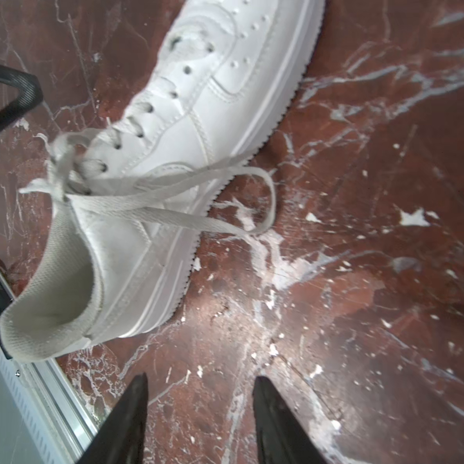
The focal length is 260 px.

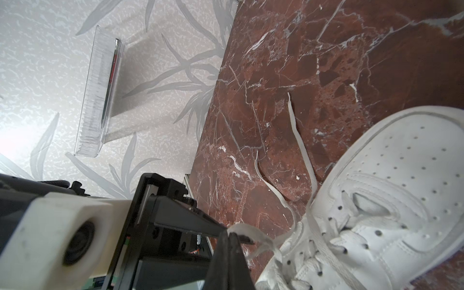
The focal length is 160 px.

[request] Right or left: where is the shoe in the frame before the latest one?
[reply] Left.
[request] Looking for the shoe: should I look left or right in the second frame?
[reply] Right.
